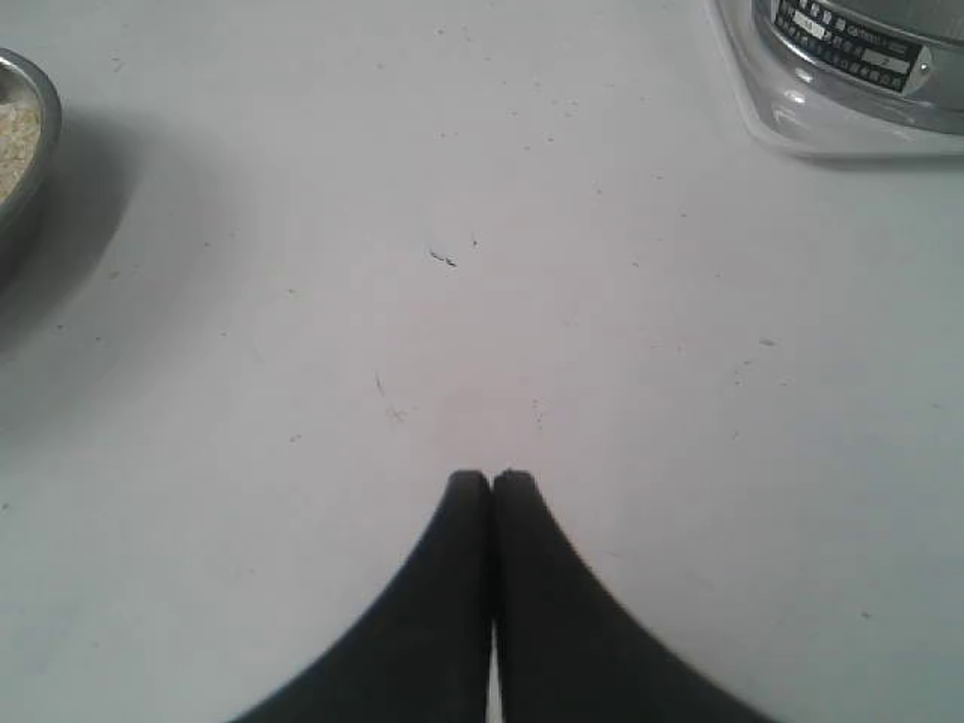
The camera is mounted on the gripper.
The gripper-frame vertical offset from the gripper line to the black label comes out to 69mm up.
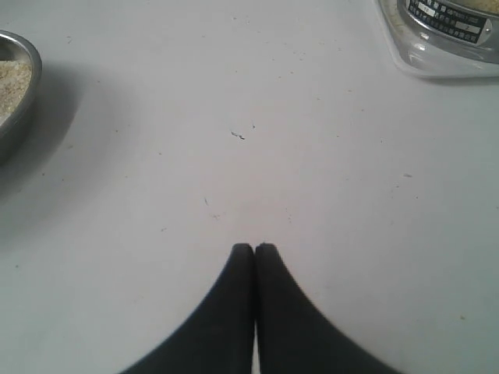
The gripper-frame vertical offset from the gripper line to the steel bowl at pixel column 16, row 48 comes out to 50mm up.
